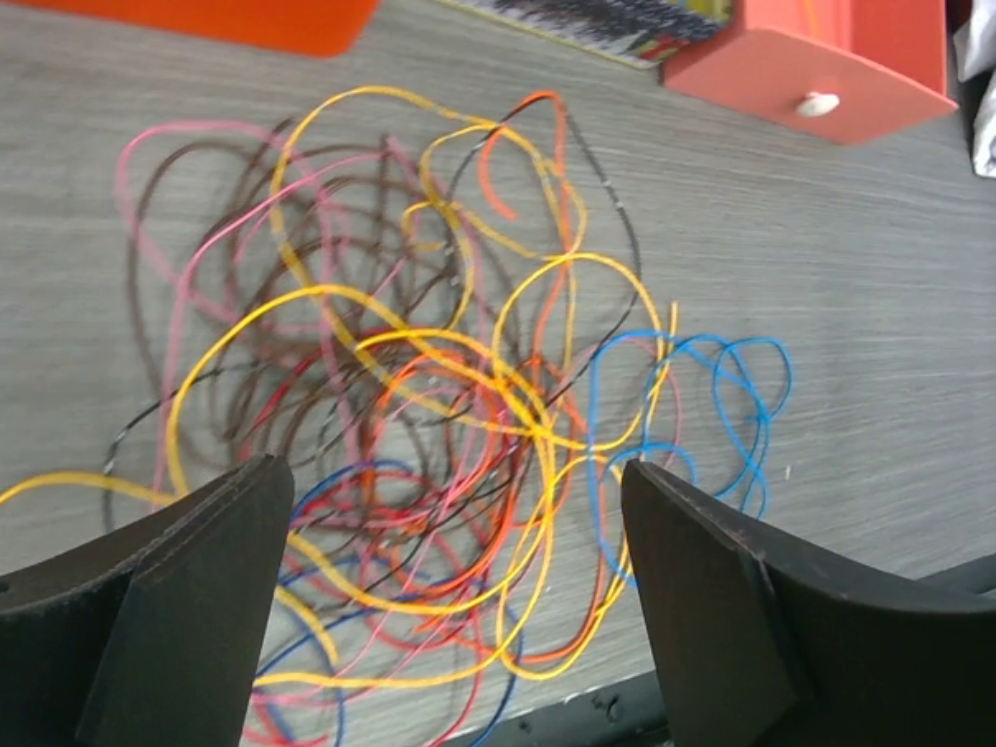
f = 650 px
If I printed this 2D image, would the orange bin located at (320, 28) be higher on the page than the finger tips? yes
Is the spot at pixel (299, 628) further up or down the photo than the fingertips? down
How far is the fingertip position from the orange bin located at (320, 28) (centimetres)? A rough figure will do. 20 cm
